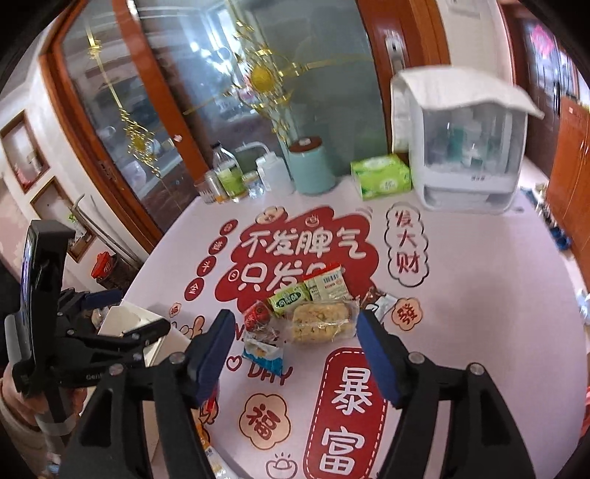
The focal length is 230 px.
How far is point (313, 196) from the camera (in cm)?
58.1
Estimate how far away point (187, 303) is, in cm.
45.7
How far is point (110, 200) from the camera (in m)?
0.980
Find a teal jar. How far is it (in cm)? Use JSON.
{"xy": [312, 173], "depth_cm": 53.8}
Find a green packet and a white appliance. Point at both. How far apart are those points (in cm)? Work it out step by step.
Green packet: at (294, 295), depth ≈ 37.5 cm
White appliance: at (468, 118), depth ≈ 26.1 cm
Difference across the image ≈ 44.3 cm
Depth difference = 37.5 − 26.1 = 11.4 cm
Total distance = √(difference across the image² + depth difference²) = √(44.3² + 11.4²) = 45.7 cm
